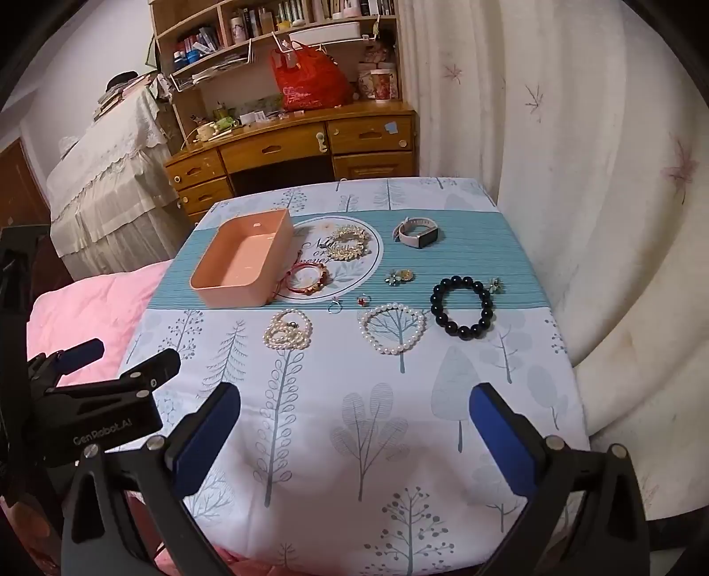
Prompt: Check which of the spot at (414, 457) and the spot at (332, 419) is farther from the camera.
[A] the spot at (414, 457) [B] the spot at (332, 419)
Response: [B] the spot at (332, 419)

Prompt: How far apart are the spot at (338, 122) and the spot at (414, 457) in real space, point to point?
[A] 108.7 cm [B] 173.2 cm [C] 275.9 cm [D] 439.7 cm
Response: [A] 108.7 cm

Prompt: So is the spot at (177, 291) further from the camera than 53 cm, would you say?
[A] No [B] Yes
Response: [A] No

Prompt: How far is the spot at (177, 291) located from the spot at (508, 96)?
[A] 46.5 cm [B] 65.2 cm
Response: [B] 65.2 cm

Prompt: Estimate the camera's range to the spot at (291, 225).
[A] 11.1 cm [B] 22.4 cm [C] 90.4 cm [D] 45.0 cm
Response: [D] 45.0 cm

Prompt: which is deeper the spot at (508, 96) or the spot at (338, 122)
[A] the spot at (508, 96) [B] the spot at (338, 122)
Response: [B] the spot at (338, 122)

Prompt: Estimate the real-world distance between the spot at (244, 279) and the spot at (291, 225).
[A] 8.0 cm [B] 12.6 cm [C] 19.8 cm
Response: [B] 12.6 cm

